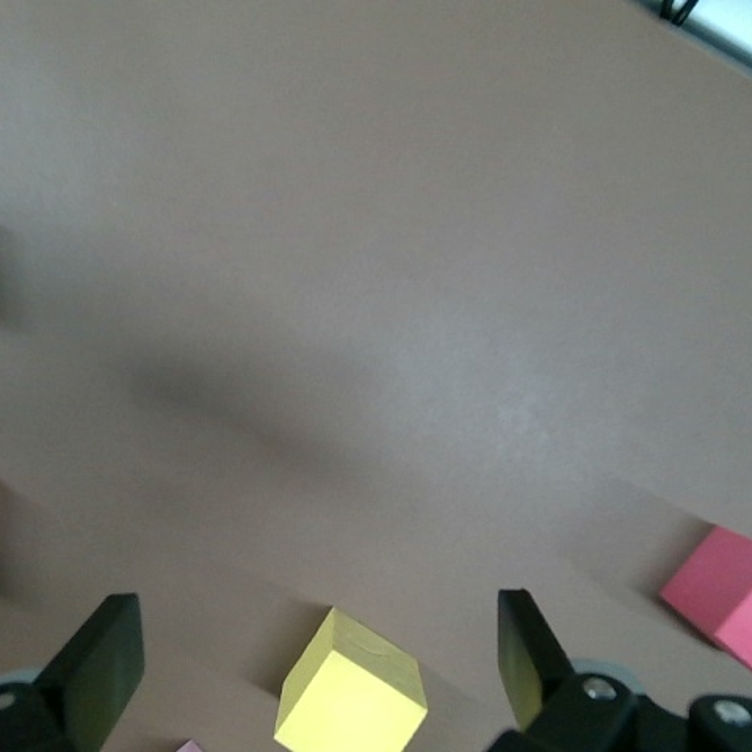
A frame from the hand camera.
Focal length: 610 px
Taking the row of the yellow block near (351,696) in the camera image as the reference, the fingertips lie above it.
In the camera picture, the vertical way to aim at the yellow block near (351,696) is down.
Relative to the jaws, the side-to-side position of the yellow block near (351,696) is 0.007 m right.
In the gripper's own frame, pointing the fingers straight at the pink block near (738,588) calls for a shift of 0.223 m right and 0.077 m down.
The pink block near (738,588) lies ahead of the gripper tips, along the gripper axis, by 0.162 m.
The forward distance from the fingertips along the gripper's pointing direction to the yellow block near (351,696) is 0.148 m.
